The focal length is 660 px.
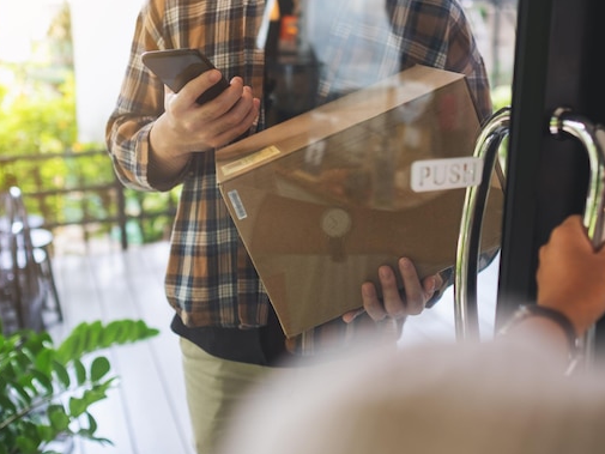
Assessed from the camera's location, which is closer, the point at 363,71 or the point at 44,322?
the point at 363,71

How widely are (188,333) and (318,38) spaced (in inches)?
17.7

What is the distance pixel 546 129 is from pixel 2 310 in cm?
194

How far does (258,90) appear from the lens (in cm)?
73

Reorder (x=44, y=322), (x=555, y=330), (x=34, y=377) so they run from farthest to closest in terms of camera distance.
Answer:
1. (x=44, y=322)
2. (x=34, y=377)
3. (x=555, y=330)

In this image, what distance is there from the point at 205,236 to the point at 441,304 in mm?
303

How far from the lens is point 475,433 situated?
47cm

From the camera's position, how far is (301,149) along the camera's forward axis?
68 cm

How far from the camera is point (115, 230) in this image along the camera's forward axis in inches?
46.6

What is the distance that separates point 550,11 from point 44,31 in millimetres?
762

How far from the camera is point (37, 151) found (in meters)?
1.25

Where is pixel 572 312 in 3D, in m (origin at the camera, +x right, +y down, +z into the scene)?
(0.22, 0.07, 0.54)

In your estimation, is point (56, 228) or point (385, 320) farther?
point (56, 228)

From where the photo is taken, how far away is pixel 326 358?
850 millimetres

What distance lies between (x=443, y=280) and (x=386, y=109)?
21 centimetres

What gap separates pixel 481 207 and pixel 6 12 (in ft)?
2.74

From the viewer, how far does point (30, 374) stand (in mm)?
1118

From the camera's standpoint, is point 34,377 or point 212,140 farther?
point 34,377

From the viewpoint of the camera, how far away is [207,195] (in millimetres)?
807

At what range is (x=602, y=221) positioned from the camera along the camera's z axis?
0.56 m

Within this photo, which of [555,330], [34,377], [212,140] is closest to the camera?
[555,330]

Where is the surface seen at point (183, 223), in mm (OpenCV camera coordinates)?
(-151, -5, 844)

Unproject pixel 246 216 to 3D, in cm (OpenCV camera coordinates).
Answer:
(-6, -1, 67)
